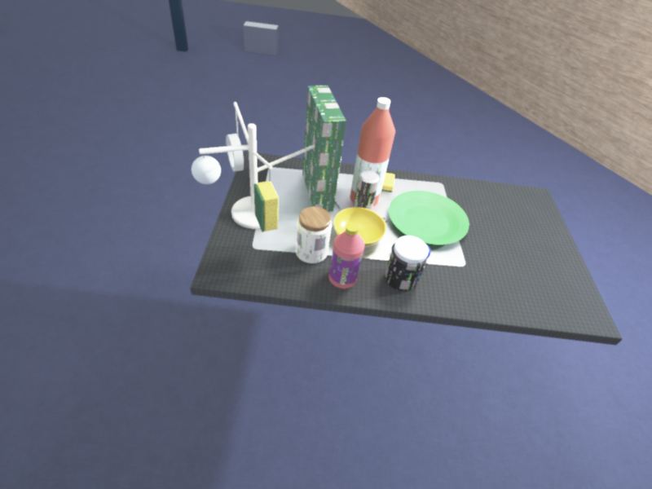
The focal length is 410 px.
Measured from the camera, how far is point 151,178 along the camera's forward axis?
246.3 centimetres

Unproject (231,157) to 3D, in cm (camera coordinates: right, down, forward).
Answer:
(-27.2, -25.0, 119.3)

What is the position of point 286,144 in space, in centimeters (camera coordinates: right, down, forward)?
(-27.3, -68.8, 285.0)

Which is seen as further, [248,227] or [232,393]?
[232,393]

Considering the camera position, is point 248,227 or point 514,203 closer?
point 248,227

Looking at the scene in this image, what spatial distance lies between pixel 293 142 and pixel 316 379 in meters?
1.755

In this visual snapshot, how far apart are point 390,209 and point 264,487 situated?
3.328 ft

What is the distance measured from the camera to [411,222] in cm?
118.1

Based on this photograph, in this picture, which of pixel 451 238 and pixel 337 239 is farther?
pixel 451 238

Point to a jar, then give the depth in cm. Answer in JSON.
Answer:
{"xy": [313, 235], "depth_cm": 96.5}

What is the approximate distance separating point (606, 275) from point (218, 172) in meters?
2.210

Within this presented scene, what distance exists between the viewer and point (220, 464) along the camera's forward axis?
55.92 inches

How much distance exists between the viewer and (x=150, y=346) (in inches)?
67.04

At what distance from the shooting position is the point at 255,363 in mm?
1696

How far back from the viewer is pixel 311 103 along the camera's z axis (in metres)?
1.074

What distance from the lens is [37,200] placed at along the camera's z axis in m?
2.238

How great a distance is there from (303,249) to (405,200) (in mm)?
396

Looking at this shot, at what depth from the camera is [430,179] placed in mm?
1346

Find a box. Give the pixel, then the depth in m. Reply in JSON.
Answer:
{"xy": [326, 146], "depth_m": 1.024}

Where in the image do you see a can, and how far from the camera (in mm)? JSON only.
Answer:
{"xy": [366, 190], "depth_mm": 1103}
